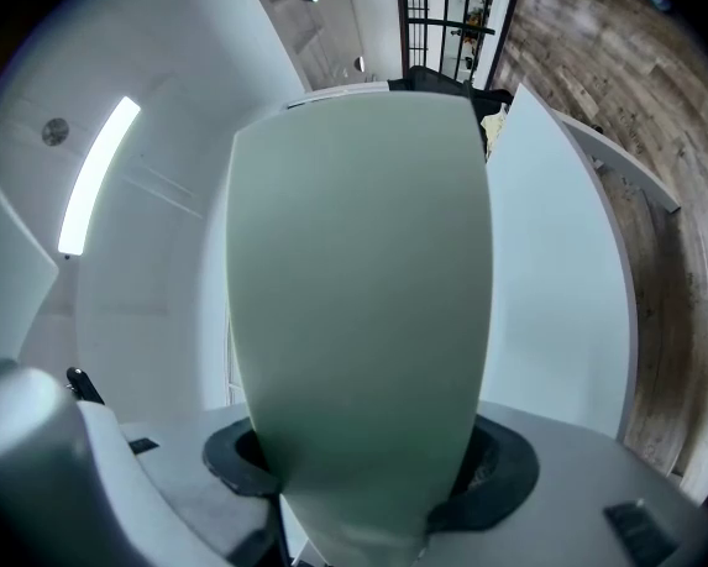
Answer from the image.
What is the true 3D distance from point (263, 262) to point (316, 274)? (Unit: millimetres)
17mm
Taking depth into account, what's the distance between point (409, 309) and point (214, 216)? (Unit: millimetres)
2194mm
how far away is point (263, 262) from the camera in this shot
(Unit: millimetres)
54mm
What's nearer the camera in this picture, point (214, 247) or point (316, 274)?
point (316, 274)
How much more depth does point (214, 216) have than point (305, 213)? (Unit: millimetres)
1541mm
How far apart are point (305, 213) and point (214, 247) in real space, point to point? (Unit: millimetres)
1993mm
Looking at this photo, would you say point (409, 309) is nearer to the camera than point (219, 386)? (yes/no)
yes
